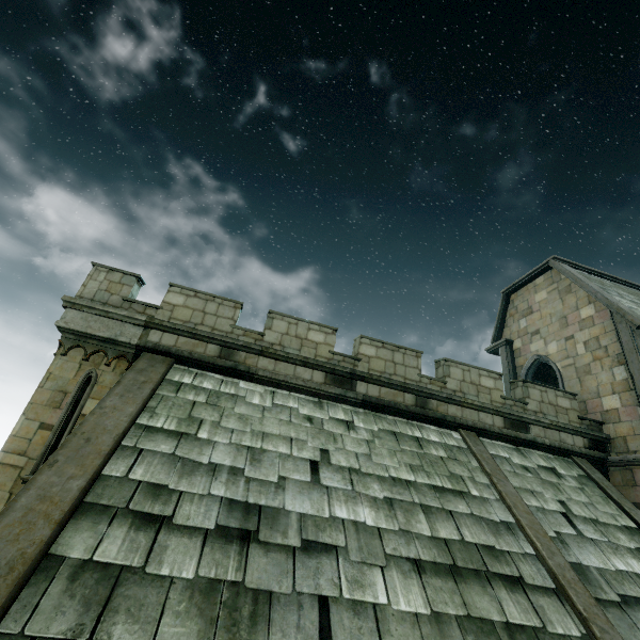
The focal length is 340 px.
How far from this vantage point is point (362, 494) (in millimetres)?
7201

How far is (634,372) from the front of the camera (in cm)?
1136

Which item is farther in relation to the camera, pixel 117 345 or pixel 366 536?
pixel 117 345

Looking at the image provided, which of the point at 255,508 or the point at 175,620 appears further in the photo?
the point at 255,508

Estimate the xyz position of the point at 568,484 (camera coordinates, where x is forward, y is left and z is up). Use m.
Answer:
(9.96, -7.03, -4.69)

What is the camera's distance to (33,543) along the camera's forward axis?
4456 mm

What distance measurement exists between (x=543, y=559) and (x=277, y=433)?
5971 mm

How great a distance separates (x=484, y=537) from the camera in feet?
23.7

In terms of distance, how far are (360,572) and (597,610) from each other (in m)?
4.52

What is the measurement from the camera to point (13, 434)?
24.9ft

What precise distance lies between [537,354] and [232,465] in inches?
569

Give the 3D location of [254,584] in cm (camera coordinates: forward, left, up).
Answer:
(502, 96, -383)

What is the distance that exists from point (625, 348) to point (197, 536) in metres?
14.0

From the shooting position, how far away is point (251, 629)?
14.9ft

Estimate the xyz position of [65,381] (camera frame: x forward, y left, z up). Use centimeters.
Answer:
(833, 628, -152)

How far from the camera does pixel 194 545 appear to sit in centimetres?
522

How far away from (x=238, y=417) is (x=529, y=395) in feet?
32.1

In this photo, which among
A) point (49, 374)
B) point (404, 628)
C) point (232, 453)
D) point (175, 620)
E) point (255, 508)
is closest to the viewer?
point (175, 620)

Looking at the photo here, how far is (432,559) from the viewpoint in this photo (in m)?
6.35

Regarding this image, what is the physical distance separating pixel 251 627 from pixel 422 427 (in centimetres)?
701

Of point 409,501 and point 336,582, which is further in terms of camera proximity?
point 409,501

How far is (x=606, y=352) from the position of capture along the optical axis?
12.7 m

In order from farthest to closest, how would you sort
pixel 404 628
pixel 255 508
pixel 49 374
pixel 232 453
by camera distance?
pixel 49 374
pixel 232 453
pixel 255 508
pixel 404 628
